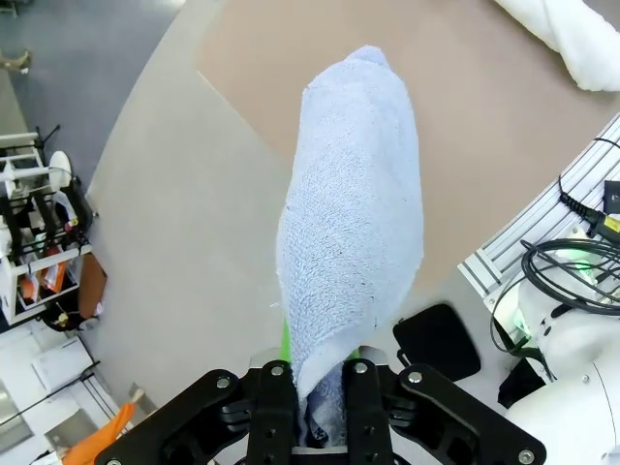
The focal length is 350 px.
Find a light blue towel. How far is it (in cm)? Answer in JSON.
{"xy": [354, 223], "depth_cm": 14.0}
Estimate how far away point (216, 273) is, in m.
1.82
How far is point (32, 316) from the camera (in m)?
2.25
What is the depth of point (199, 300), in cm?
193.7
